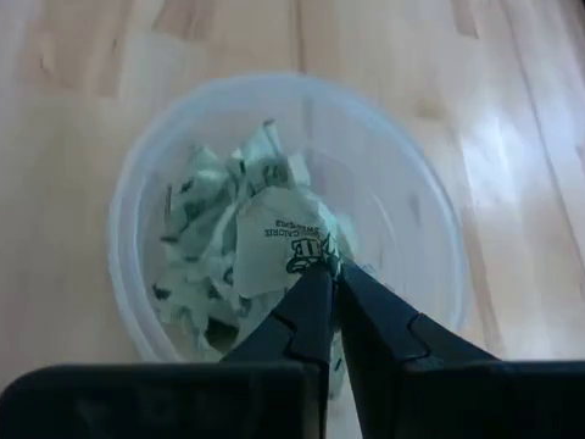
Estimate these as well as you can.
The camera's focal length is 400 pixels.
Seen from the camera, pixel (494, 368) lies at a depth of 3.6 cm.
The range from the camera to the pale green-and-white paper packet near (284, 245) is 11.4 cm.
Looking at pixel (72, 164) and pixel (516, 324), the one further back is pixel (516, 324).
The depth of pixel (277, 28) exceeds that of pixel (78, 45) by 5.1 cm.
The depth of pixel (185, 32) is 22.2 cm.
